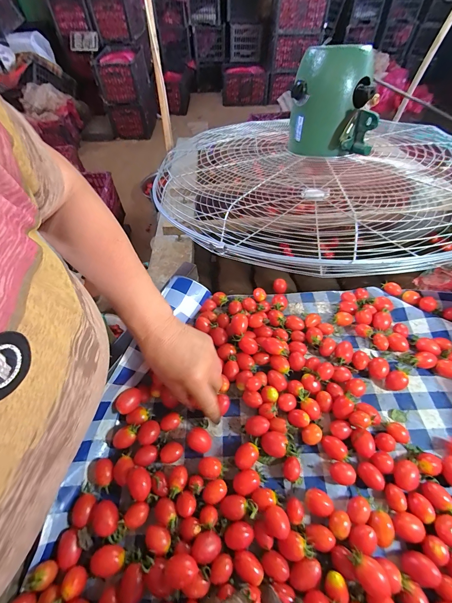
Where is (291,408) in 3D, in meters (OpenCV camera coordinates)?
(0.088, 0.145, 0.376)

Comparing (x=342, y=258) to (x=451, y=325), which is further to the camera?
(x=342, y=258)

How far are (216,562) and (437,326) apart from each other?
459mm

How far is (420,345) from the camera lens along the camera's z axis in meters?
0.434

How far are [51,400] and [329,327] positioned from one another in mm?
399

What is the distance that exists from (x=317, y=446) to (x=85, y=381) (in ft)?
0.981

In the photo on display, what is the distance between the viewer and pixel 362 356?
42.2cm

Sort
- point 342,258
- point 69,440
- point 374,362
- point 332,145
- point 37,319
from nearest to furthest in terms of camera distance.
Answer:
point 37,319
point 69,440
point 374,362
point 332,145
point 342,258

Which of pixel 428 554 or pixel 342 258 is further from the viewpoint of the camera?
pixel 342 258

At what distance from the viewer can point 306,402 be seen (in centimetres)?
37.9

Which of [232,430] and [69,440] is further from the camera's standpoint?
[232,430]

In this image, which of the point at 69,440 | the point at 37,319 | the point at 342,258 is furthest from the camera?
the point at 342,258

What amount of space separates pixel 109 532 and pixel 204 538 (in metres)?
0.101

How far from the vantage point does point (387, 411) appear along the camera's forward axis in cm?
38.6

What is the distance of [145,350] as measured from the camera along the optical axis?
0.325 meters

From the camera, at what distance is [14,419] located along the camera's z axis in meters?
0.159

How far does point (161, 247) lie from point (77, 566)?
53.8 cm

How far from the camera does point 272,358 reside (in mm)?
422

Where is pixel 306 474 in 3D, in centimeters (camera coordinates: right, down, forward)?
(9.9, 21.3, 34.2)

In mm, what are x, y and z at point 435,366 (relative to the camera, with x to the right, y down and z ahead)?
(314, 98, 418)

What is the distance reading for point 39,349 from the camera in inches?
6.66

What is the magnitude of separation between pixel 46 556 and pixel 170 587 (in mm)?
135

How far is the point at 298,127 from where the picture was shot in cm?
58.2
